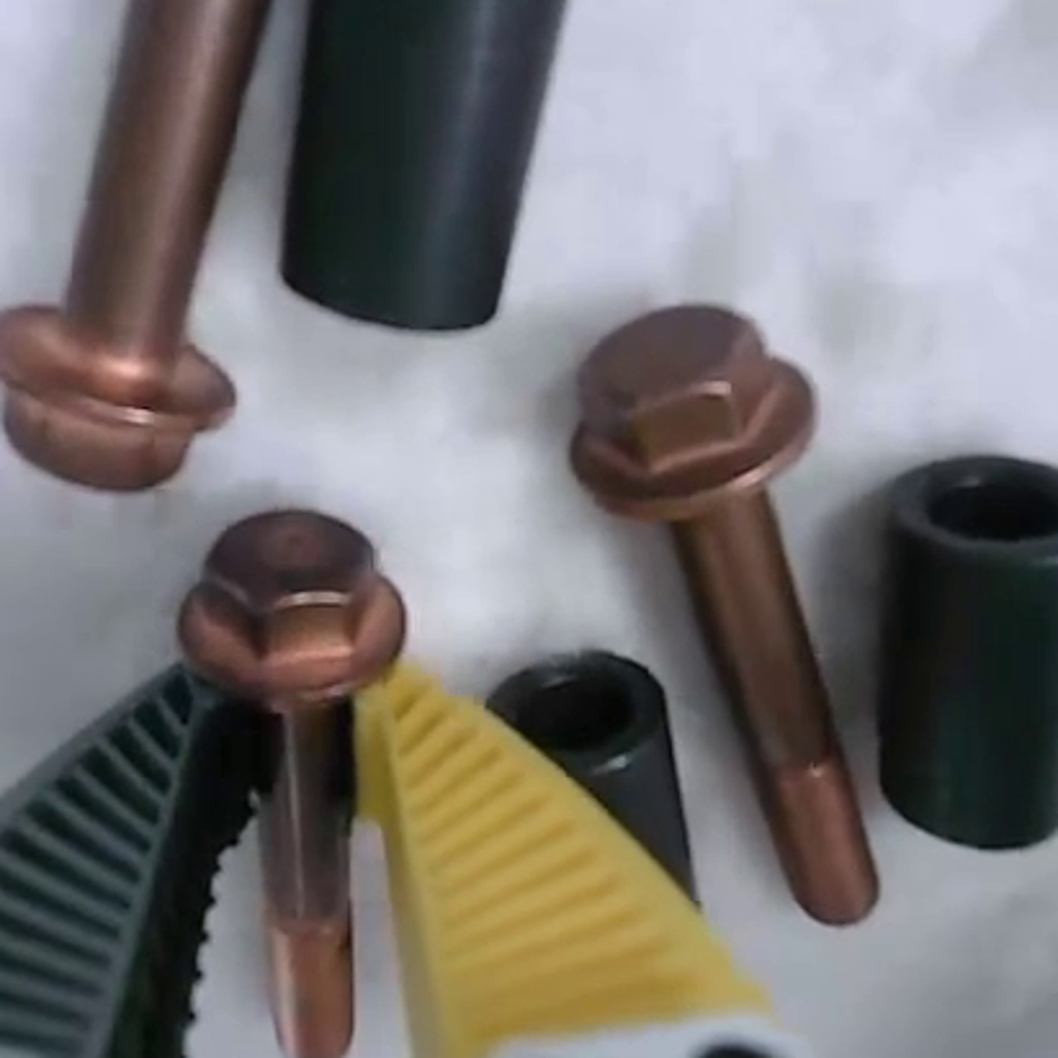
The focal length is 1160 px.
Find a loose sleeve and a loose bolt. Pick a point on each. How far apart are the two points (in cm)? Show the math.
Loose sleeve: pixel (992, 647), depth ~ 10.6 cm
Loose bolt: pixel (709, 541), depth ~ 10.7 cm
Difference in the image plane ~ 2.7 cm
Depth difference = 10.7 - 10.6 = 0.1 cm
Straight-line distance = sqrt(difference in the image plane**2 + depth difference**2) = sqrt(2.7**2 + 0.1**2) = 2.7 cm
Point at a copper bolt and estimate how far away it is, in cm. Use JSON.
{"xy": [289, 601], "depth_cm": 10.2}
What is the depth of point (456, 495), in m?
0.12
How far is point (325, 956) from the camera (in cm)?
12.9
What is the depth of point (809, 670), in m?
0.12
